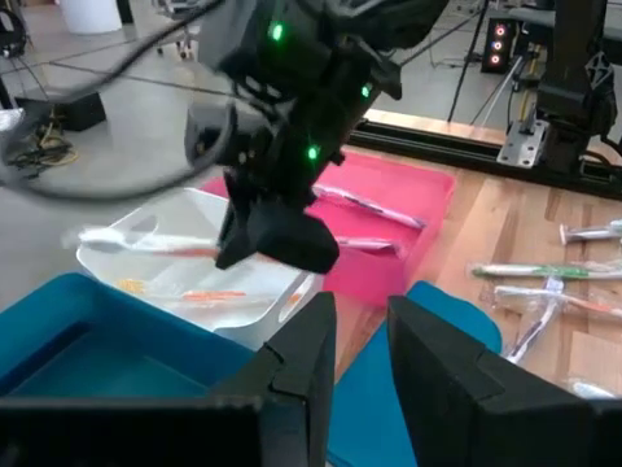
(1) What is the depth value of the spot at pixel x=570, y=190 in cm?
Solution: 58.0 cm
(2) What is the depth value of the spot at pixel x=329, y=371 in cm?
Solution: 8.6 cm
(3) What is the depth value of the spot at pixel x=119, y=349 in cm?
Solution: 37.7 cm
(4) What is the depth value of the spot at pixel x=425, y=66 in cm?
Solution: 399.0 cm
